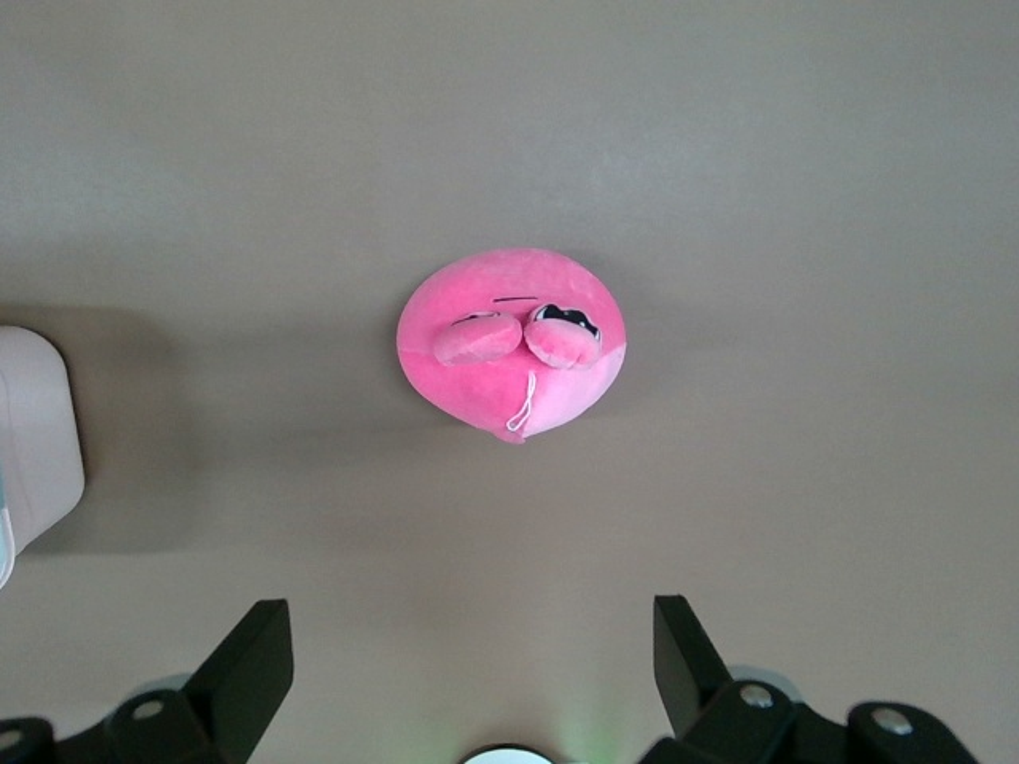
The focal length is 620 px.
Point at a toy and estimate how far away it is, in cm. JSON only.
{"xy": [510, 355], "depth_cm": 43.7}
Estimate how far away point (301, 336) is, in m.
0.588
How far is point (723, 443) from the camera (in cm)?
61.7
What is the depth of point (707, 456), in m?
0.620
